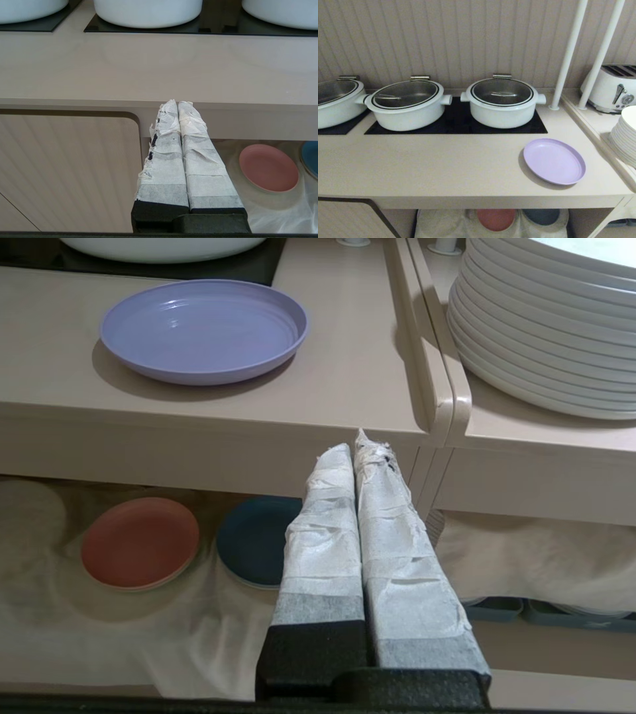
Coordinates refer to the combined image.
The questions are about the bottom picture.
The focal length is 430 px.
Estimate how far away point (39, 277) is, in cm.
50.7
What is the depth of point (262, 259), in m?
0.579
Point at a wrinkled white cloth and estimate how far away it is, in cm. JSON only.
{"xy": [203, 641], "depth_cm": 67.2}
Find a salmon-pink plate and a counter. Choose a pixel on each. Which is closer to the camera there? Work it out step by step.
Salmon-pink plate: at (140, 542), depth ~ 74.9 cm
Counter: at (262, 419), depth ~ 34.4 cm
Comparison: 34.4 < 74.9
Answer: counter
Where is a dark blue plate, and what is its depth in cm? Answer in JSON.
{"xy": [255, 539], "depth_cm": 75.0}
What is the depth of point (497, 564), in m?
0.631
